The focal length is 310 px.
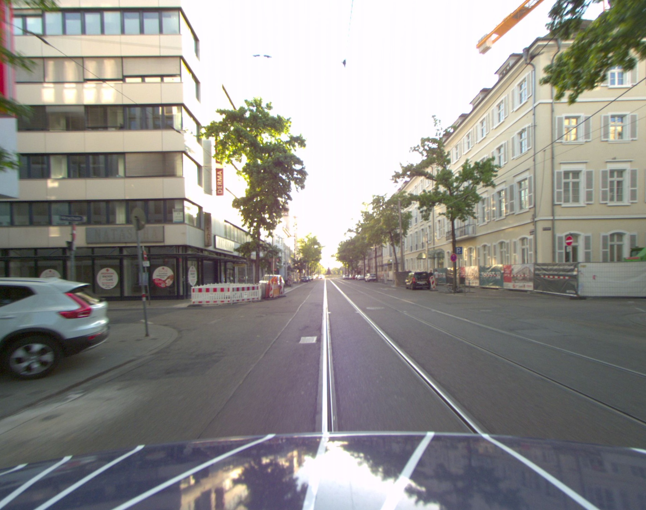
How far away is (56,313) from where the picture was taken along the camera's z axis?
17.3 ft

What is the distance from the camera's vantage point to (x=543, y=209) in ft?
65.4

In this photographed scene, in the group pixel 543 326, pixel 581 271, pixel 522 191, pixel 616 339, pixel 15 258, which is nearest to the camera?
pixel 616 339

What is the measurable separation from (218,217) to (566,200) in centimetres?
2545

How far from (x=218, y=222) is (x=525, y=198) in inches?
923

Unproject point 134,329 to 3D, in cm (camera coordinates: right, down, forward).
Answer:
(-651, 260, 1060)

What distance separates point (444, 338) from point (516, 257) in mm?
18563

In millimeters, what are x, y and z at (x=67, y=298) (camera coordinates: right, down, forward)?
(-4513, 778, 5470)

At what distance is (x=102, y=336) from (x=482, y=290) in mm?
24669

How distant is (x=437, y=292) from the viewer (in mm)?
24352

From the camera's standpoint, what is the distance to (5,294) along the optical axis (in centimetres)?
511

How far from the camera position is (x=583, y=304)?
573 inches

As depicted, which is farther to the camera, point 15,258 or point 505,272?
point 505,272

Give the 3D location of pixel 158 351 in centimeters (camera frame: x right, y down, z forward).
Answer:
(-402, 236, 743)

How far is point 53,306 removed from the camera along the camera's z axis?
5.32 meters

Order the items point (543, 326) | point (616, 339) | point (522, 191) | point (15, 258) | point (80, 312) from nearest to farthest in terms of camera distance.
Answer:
1. point (80, 312)
2. point (616, 339)
3. point (543, 326)
4. point (15, 258)
5. point (522, 191)

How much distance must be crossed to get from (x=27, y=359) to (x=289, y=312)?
942cm

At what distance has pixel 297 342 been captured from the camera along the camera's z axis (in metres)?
7.69

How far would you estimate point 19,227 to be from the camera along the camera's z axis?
20534 mm

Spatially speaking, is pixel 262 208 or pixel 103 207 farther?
pixel 103 207

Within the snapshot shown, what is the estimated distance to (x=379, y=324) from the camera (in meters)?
10.2

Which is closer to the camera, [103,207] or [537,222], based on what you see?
[537,222]

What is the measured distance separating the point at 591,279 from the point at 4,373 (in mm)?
21943
